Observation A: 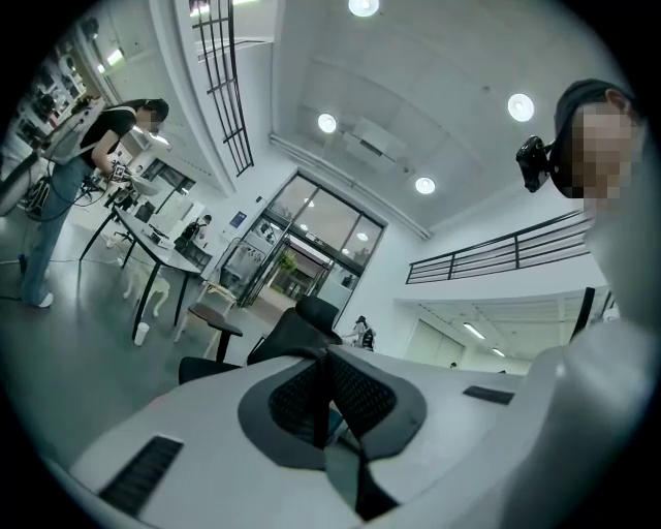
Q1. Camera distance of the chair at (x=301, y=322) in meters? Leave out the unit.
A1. 1.02

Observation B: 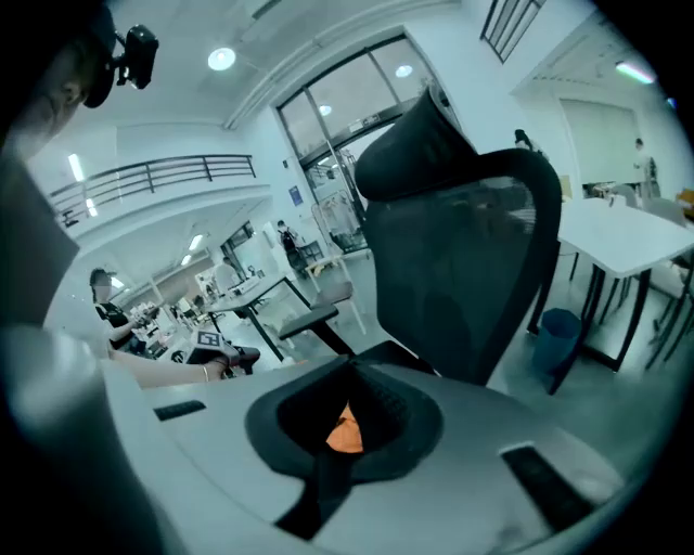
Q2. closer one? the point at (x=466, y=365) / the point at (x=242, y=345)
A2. point at (x=466, y=365)

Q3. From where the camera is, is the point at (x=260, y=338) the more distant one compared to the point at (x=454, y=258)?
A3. yes

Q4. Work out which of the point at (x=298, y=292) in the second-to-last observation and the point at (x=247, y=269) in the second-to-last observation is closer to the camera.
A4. point at (x=247, y=269) in the second-to-last observation

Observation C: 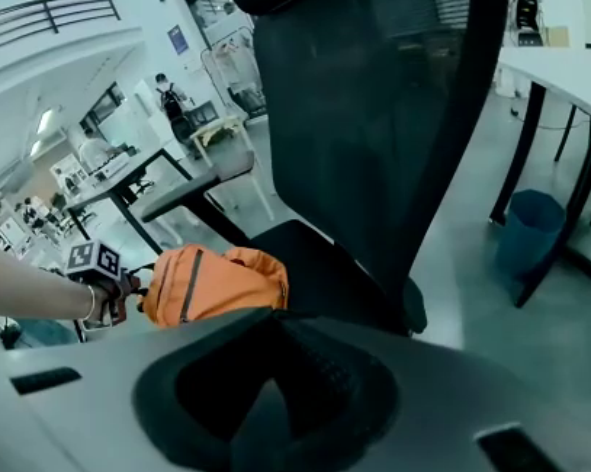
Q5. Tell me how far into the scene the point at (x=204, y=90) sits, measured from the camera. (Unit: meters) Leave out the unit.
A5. 3.01

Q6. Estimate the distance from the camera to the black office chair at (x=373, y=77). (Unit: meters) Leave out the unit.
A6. 0.22

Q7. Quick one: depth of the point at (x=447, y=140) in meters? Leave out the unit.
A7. 0.18

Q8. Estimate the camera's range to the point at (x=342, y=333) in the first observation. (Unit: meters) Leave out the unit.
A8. 3.95

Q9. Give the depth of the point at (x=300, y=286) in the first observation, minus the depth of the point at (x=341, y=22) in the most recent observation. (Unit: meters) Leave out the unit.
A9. 4.75

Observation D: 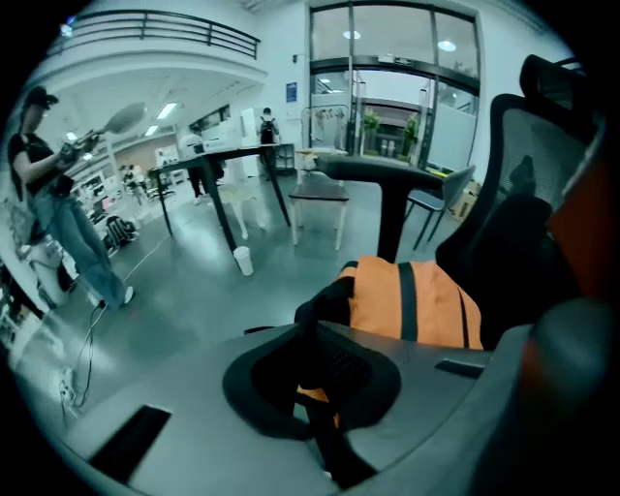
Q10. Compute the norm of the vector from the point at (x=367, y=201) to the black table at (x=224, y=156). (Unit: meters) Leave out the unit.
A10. 1.92

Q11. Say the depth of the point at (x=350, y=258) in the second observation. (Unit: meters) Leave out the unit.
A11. 4.00

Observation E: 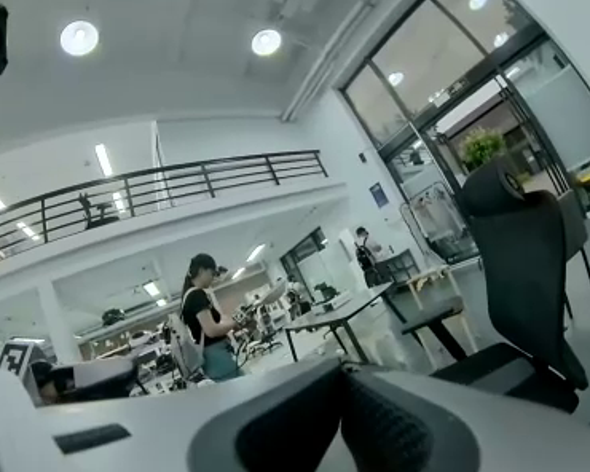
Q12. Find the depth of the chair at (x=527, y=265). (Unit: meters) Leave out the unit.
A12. 0.51

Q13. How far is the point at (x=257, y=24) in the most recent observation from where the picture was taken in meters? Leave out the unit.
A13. 3.88

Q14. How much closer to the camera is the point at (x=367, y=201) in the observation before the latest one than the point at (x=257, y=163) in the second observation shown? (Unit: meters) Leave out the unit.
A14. 1.54

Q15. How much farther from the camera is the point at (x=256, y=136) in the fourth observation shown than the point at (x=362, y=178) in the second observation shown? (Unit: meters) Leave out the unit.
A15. 2.40

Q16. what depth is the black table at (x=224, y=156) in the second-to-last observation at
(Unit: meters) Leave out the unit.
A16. 0.64

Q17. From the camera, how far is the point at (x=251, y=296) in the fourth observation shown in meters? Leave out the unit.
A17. 0.79

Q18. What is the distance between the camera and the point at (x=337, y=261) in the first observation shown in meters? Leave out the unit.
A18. 4.54

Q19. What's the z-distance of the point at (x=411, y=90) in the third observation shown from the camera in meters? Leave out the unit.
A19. 0.19

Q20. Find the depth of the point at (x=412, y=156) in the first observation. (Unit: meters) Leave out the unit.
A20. 3.71

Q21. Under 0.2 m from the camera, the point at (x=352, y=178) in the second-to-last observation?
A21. yes

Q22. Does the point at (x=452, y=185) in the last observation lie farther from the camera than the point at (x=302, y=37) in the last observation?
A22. no

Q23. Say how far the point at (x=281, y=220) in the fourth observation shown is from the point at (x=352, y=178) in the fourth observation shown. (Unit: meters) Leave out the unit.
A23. 1.40

